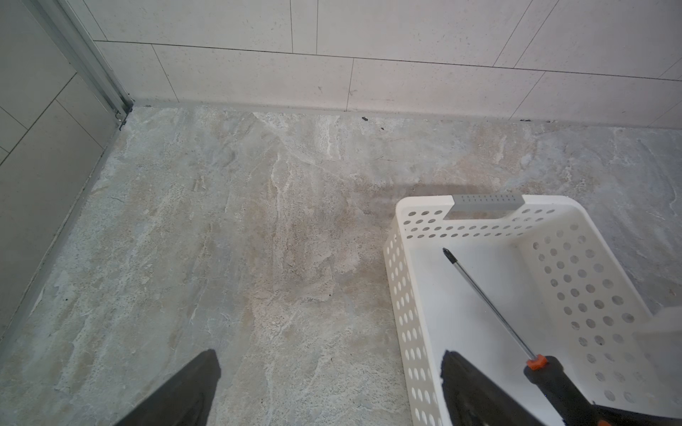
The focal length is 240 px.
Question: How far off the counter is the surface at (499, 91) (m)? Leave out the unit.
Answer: 0.034

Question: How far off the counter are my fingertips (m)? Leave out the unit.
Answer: 0.167

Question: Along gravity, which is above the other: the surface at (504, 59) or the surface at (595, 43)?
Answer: surface at (595, 43)

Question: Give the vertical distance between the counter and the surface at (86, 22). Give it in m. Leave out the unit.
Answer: 0.088

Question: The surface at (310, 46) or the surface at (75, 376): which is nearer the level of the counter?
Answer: surface at (75, 376)

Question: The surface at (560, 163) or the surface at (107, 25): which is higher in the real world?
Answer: surface at (107, 25)

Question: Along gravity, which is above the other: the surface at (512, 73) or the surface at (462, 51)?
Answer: surface at (462, 51)

